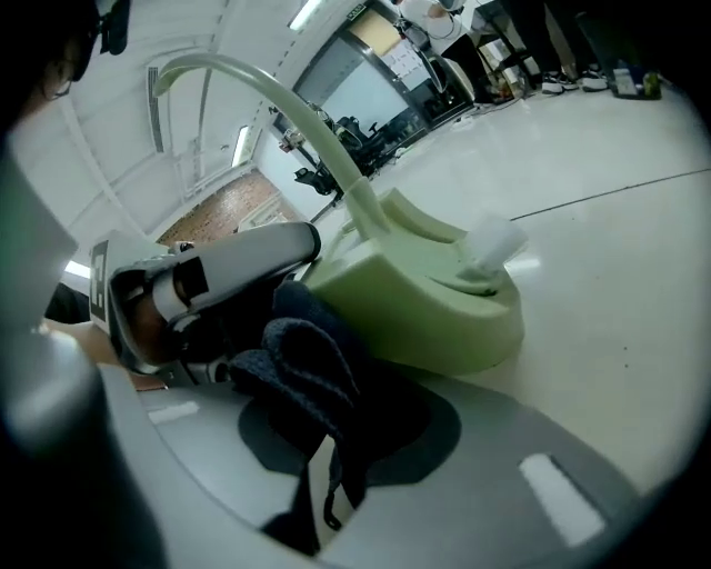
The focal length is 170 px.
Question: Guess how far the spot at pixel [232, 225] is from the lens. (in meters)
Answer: Maybe 3.481 meters.

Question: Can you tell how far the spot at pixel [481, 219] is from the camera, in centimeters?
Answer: Depth: 17.8 centimeters.

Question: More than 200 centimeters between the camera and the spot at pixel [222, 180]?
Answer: Yes

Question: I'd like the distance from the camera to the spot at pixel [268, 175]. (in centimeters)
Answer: The camera is 403.2 centimeters from the spot at pixel [268, 175].

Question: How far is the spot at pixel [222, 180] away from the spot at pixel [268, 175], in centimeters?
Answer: 126.9 centimeters or so.

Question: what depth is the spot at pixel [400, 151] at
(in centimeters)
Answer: The spot at pixel [400, 151] sits about 194.0 centimeters away.

